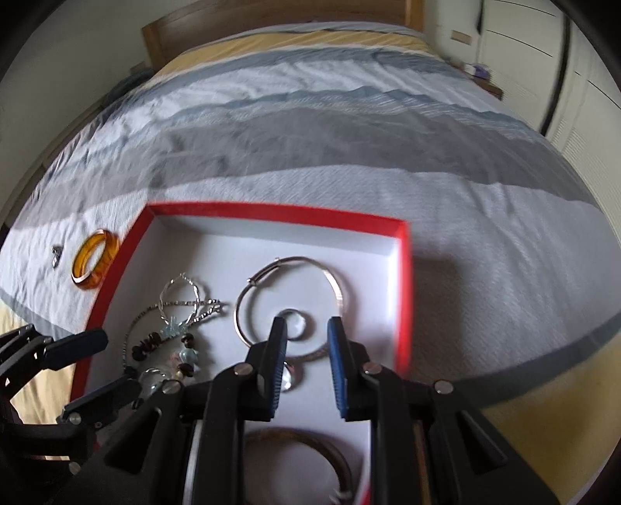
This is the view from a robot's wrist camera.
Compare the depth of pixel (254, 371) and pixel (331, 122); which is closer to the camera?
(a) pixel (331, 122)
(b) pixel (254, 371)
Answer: b
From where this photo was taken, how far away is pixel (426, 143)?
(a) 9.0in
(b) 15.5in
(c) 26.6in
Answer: a
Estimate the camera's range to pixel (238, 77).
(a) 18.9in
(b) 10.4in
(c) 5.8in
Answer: a
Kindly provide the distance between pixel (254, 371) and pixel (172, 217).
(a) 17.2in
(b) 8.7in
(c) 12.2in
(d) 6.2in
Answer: d
